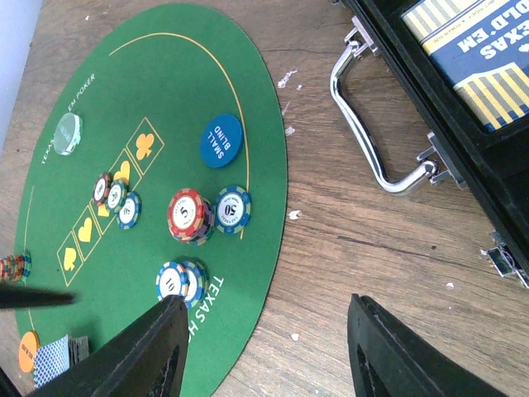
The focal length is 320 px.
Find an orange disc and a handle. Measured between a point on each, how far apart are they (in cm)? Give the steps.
Orange disc: pixel (30, 343), depth ≈ 41.7 cm
Handle: pixel (401, 188), depth ≈ 18.6 cm
Offset in the image plane ≈ 43.1 cm
Depth offset = 41.7 - 18.6 = 23.1 cm
Distance = √(offset in the image plane² + depth offset²) = √(43.1² + 23.1²) = 48.9 cm
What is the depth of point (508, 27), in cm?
16.1
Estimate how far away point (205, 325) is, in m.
0.266
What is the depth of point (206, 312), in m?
0.268
